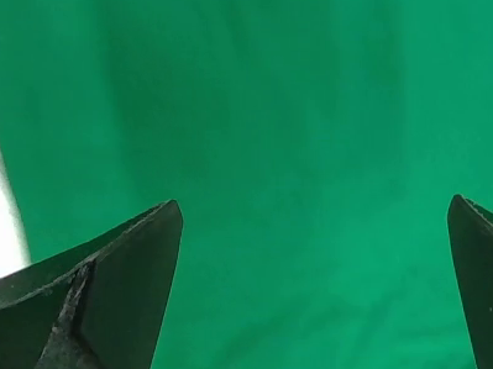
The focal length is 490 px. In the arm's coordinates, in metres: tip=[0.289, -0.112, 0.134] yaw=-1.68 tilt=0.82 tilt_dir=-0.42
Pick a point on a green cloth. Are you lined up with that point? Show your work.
Green cloth: pixel (303, 45)
Going straight down, the gripper lands at: (245, 162)
Gap right in the picture ~ 0.032 m
Gap up in the picture ~ 0.064 m
Picture right, in the arm's axes = (cos(yaw), sin(yaw)) = (cos(-1.68), sin(-1.68)) = (-0.109, -0.994)
Picture up, in the arm's axes = (-sin(yaw), cos(yaw)) = (0.994, -0.109)
Move = gap right * picture right + gap up * picture up = 0.032 * (-0.109, -0.994) + 0.064 * (0.994, -0.109) = (0.060, -0.039) m
New position = tip + move = (0.289, -0.112) + (0.060, -0.039) = (0.349, -0.151) m
Distance to move = sqrt(0.060**2 + (-0.039)**2) = 0.072 m
Lined up (within 0.02 m)? 0.072 >= 0.02, so no
